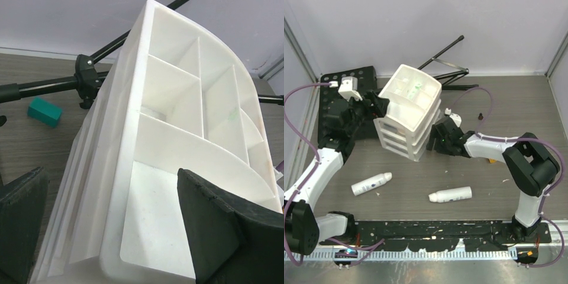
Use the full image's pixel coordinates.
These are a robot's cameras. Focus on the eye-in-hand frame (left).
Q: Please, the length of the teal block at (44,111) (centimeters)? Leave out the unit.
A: 5.1
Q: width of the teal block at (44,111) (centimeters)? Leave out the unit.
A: 3.4
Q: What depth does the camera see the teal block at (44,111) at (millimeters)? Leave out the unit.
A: 412
